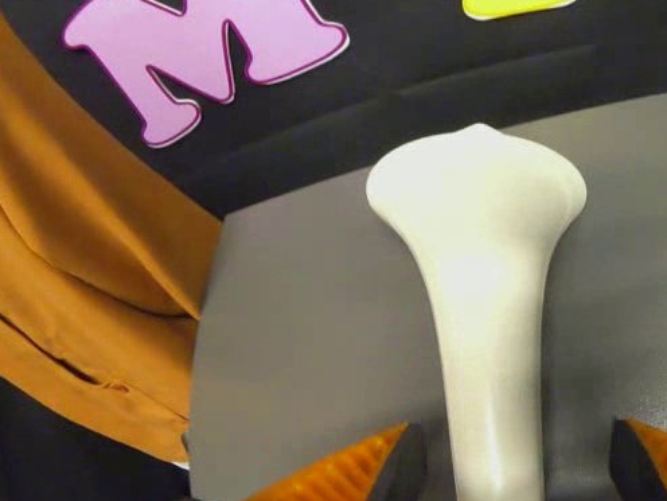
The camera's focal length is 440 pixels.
Ranking pixel 647,15 and pixel 381,263 by distance from the camera, which comes out farther?

Pixel 647,15

How far off is the garment steamer located at 483,322 from whoever took this picture?

15.3 cm

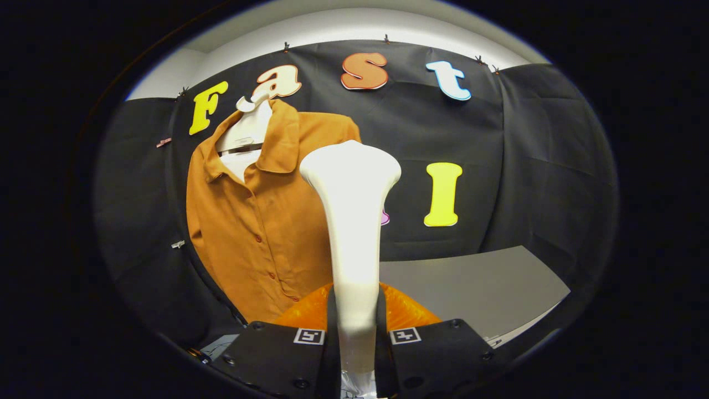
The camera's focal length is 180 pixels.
Ranking the white plastic garment steamer located at 353,221 and pixel 402,256 by distance from the camera, which comes out farther?

Pixel 402,256

How far off is pixel 349,312 from whoever took this picture?

10.5 cm

